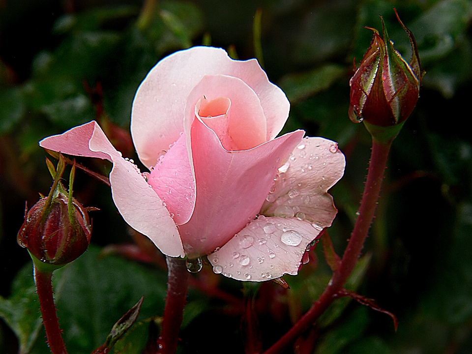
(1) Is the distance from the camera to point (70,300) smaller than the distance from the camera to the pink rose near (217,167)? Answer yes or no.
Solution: no
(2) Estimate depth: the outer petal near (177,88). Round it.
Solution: Looks like 16 centimeters.
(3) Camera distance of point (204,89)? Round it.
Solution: About 15 centimeters.
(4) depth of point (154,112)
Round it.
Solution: Its depth is about 16 centimeters.
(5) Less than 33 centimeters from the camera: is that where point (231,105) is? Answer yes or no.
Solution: yes
